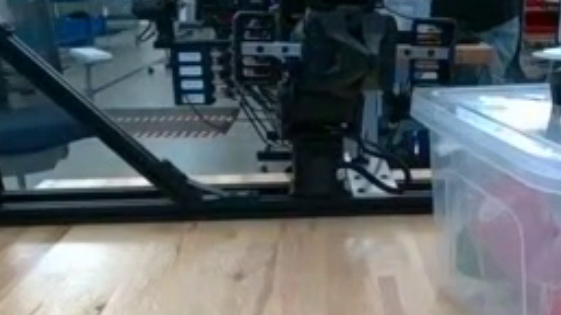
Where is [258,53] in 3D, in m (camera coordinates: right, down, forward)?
(-0.016, -0.085, 0.607)

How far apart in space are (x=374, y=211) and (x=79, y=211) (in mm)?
317

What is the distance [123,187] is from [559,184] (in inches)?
23.32

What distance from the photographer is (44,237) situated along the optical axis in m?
0.73

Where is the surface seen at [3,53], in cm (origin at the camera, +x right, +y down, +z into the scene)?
(-27.2, -10.0, 74.4)

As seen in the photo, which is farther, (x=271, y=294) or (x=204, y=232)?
(x=204, y=232)

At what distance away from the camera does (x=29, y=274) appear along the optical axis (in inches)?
25.26

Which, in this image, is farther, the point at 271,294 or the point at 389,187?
the point at 389,187

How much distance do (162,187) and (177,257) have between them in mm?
124

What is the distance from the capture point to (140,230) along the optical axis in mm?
737

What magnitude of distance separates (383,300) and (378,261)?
84 mm

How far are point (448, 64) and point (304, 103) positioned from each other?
172 millimetres

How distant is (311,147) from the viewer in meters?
0.76

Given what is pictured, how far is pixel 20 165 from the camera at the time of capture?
2846 millimetres

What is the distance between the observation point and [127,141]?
75.9cm

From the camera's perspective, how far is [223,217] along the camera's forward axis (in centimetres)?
76.5

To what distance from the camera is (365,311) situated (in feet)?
1.74

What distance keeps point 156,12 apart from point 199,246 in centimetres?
192.1

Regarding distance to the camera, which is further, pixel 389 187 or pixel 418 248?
pixel 389 187

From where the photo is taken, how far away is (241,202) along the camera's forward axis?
76.6 cm

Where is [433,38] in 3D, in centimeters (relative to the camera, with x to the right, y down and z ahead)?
(13.1, -10.0, 60.5)
